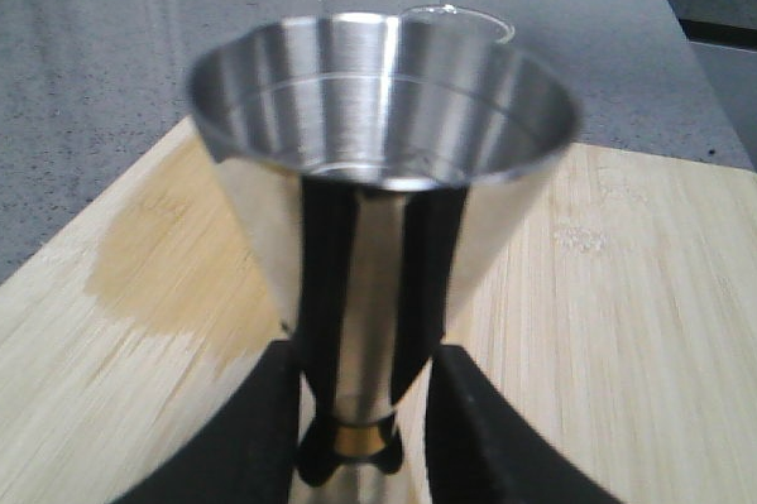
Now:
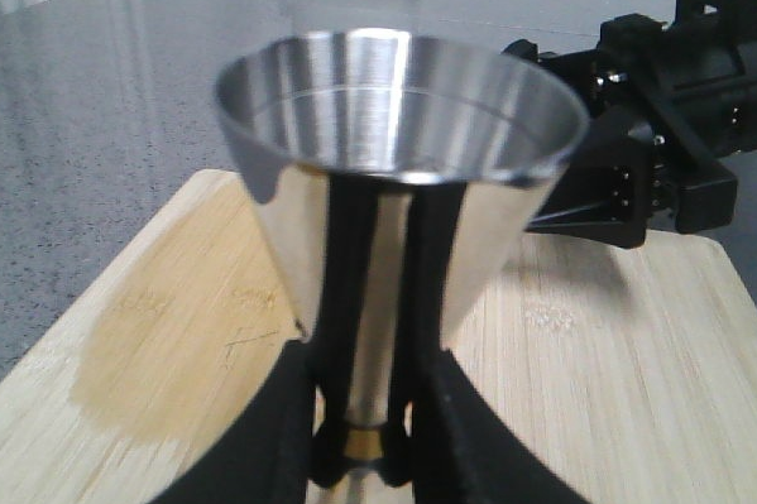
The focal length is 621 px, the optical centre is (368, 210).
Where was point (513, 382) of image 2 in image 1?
[538, 297]
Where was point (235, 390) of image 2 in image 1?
[252, 291]
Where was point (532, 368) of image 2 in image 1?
[559, 285]
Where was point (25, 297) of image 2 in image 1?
[45, 199]
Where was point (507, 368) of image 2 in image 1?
[532, 284]
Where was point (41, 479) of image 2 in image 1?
[54, 360]
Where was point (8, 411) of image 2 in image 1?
[23, 297]
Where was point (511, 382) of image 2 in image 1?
[535, 297]
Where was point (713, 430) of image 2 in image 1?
[747, 353]
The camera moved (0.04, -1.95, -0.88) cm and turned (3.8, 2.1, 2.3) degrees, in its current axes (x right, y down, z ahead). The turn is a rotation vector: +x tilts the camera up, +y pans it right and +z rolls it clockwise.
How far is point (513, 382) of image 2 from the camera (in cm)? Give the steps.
In image 1: (538, 297)
Lens distortion: small
Corrected for the turn = (538, 297) rotated by (-3.8, -2.1, -2.3) degrees = (520, 332)
Disparity in y = 332 − 382 = -50 px
Pixels from centre = 332 − 210 = 122 px
Depth = (focal length × move down − pixels from centre × move ahead) ÷ disparity = (621 × (-1.95) − 122 × (-0.88)) ÷ (-50) = (-1210.95 − (-107.36)) ÷ (-50) = -1103.59 ÷ (-50) = 22.1 cm
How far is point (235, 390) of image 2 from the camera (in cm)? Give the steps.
In image 1: (252, 291)
Lens distortion: small
Corrected for the turn = (252, 291) rotated by (-3.8, -2.1, -2.3) degrees = (231, 339)
Disparity in y = 339 − 390 = -51 px
Pixels from centre = 339 − 210 = 129 px
Depth = (focal length × move down − pixels from centre × move ahead) ÷ disparity = (621 × (-1.95) − 129 × (-0.88)) ÷ (-51) = (-1210.95 − (-113.52)) ÷ (-51) = -1097.43 ÷ (-51) = 21.5 cm
